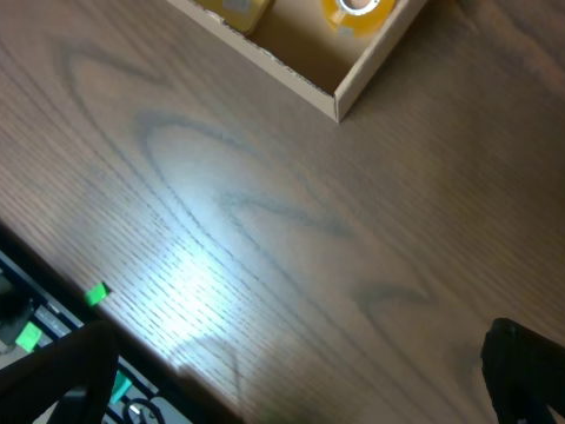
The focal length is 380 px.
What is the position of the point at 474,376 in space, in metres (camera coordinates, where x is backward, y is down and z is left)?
(-0.308, 0.135, -0.158)

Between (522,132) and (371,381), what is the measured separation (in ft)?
0.766

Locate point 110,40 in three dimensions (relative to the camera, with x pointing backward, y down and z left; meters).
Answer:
(-0.325, -0.145, 0.146)

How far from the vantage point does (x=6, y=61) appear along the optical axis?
0.341 metres

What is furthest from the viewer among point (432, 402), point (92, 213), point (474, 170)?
point (92, 213)

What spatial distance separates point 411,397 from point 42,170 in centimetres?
37.8

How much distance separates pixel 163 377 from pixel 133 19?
31.0 centimetres

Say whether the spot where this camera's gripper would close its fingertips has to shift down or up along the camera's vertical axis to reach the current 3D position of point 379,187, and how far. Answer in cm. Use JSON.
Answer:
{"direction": "up", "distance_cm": 5.4}

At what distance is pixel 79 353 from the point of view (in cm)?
8.1

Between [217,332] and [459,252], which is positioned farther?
[217,332]

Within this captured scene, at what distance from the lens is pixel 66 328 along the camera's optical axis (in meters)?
0.337

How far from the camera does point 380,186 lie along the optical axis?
304 mm

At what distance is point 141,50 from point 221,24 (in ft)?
0.459

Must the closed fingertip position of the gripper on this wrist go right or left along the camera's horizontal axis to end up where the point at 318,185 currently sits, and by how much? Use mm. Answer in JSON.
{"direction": "right", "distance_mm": 27}

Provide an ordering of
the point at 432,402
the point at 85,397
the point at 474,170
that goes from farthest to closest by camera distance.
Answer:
the point at 432,402 > the point at 474,170 > the point at 85,397

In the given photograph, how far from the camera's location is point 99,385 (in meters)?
0.089

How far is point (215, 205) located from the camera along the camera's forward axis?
32.6 centimetres

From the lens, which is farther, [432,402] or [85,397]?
[432,402]

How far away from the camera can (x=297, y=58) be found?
0.301 m

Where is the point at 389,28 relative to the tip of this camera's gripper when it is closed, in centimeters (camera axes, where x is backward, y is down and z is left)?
(-10.4, -13.1, -5.4)

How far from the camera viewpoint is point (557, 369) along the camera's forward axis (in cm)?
6.8

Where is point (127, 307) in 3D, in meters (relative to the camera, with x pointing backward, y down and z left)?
(-0.348, 0.086, 0.139)

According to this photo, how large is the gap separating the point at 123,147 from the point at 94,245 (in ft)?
0.301

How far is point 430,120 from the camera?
0.293 metres

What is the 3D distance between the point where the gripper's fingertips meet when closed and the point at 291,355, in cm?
25.1

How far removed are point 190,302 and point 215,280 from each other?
0.031m

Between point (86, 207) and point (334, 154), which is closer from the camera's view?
point (334, 154)
